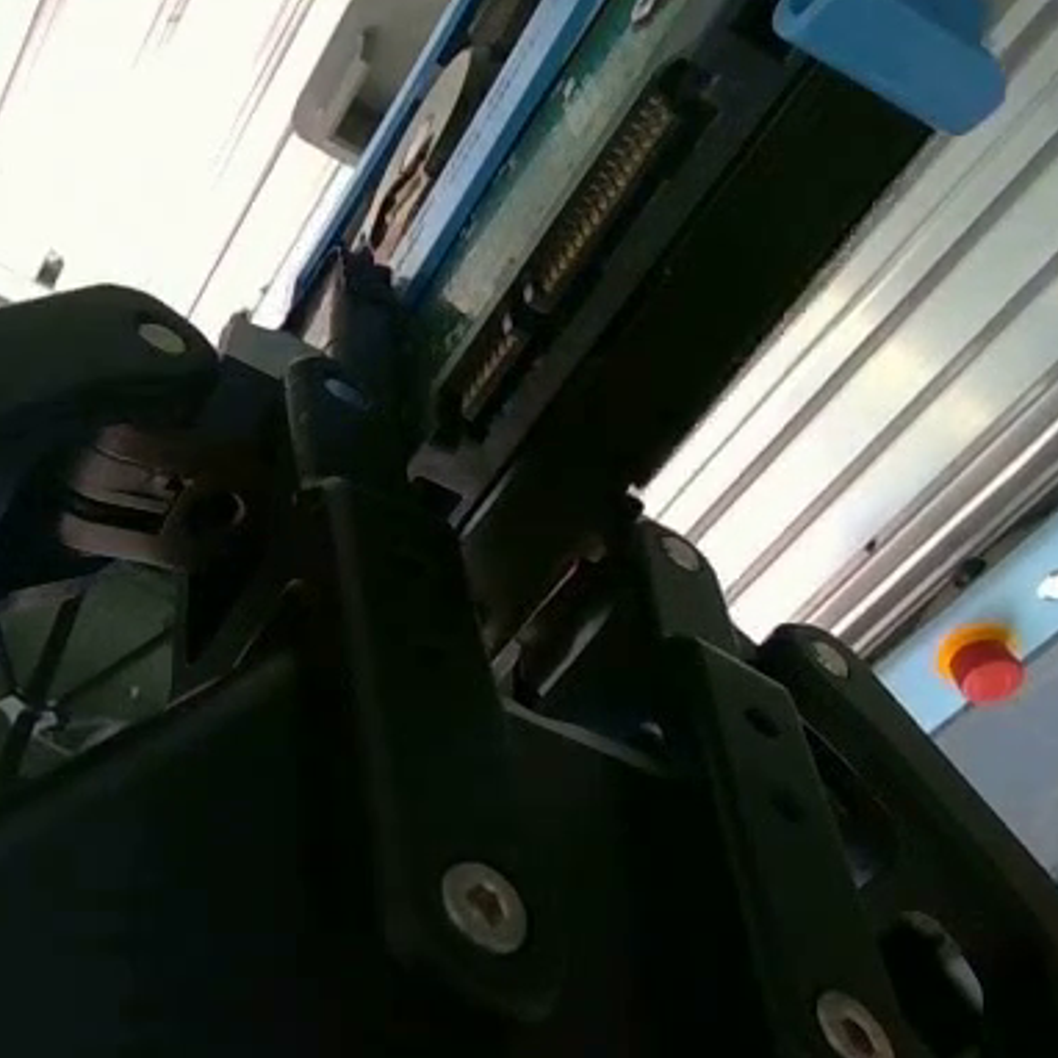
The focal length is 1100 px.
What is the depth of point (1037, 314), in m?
0.465
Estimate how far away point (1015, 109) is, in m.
0.419
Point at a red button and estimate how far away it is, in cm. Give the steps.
Location: (984, 668)
Endpoints: (967, 644), (1006, 697)
Apparent size = sqrt((1006 - 967)^2 + (697 - 644)^2) = 66 px
Physical size ≈ 2.9 cm
Distance = focal length * physical size / apparent size = 1100 * 2.9 / 66 = 48.3 cm
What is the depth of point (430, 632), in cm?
8.5
